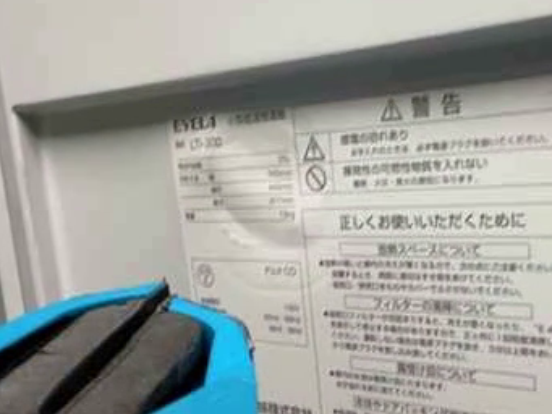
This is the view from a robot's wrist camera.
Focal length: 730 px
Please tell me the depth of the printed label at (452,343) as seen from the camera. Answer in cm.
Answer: 20.6 cm.
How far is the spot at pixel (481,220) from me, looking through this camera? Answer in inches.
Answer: 7.6 in.
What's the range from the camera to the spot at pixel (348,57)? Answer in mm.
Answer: 210 mm.
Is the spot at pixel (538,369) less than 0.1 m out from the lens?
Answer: No.
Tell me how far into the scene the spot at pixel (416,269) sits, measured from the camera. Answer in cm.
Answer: 20.9 cm.
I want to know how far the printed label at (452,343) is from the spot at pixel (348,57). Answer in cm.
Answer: 8.8 cm.
